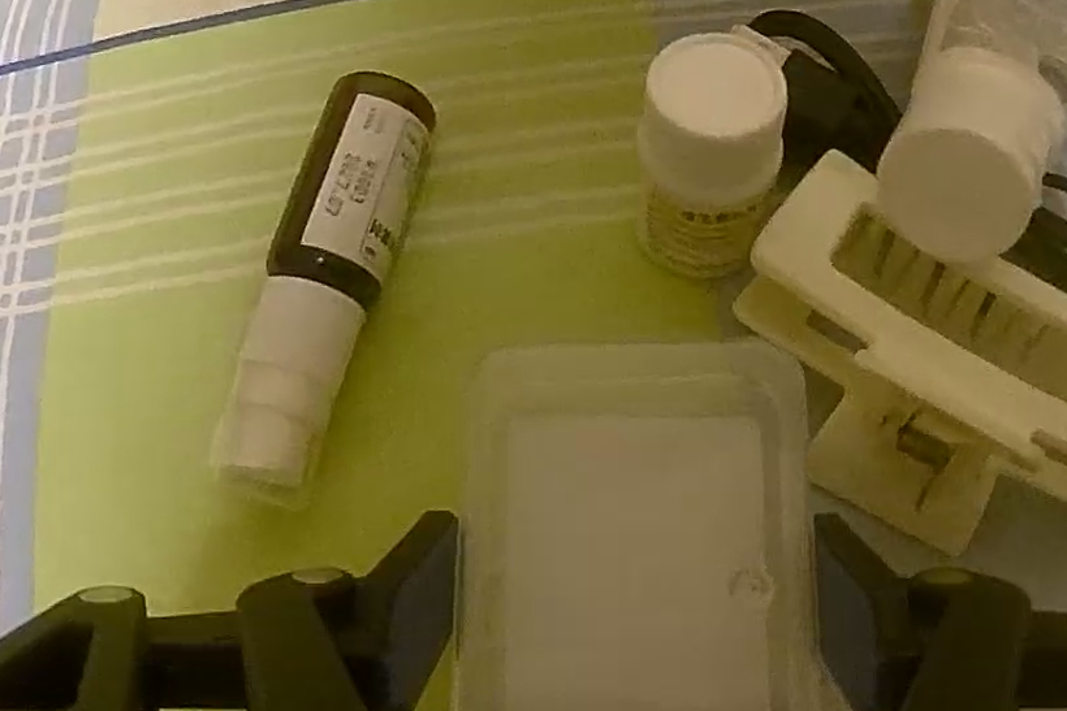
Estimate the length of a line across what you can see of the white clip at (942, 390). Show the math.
Real size ≈ 5.2 cm
Endpoints: (873, 513), (1013, 266)
Size in pixels = √((1013 - 873)² + (513 - 266)²) = 284 px
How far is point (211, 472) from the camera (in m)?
0.177
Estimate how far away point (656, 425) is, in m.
0.139
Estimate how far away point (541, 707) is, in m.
0.119
